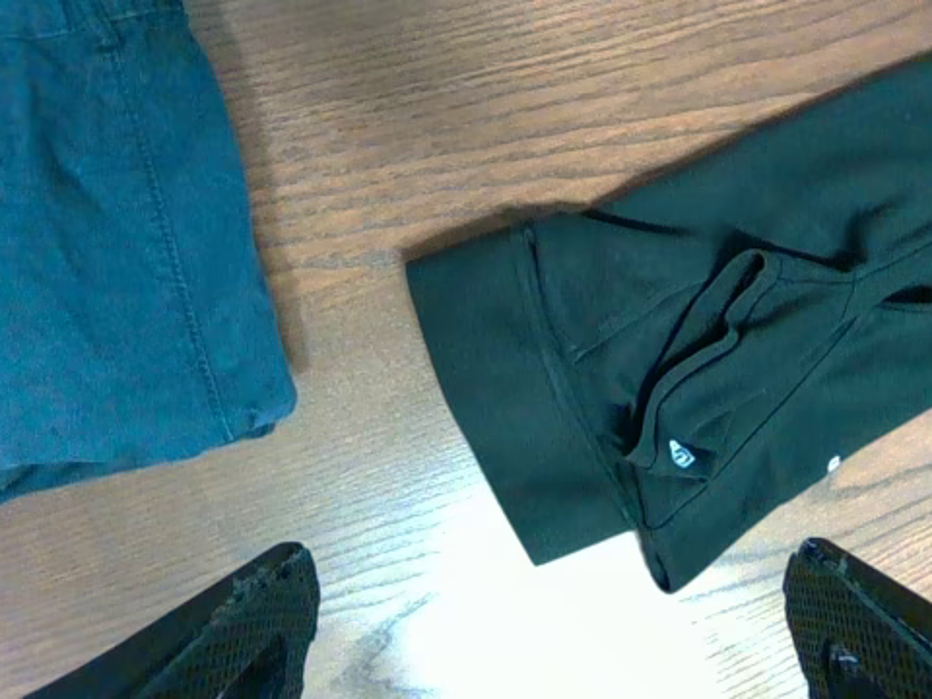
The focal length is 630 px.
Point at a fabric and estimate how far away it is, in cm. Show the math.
Location: (690, 336)
Endpoints: (773, 123), (895, 426)
Apparent span = √((895 − 773)² + (426 − 123)²) = 327 px
Physical span ≈ 21.0 cm
Depth = focal length × physical span / apparent span = 630 × 21.0 / 327 = 40.5 cm
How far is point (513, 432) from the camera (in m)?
0.366
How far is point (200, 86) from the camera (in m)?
0.290
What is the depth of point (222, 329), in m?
0.283
